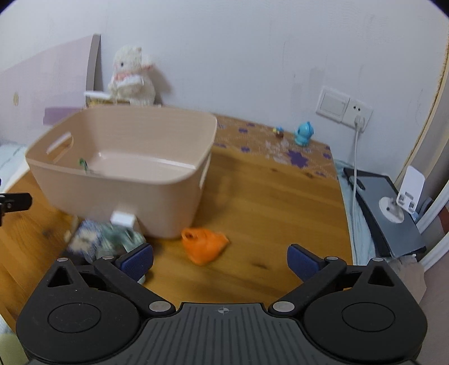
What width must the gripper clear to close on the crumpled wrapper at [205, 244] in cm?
around 5.7 centimeters
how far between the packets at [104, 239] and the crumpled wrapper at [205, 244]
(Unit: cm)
around 13.6 centimeters
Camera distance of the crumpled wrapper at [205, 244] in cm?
around 27.4 centimeters
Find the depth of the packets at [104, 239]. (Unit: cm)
around 23.8 centimeters
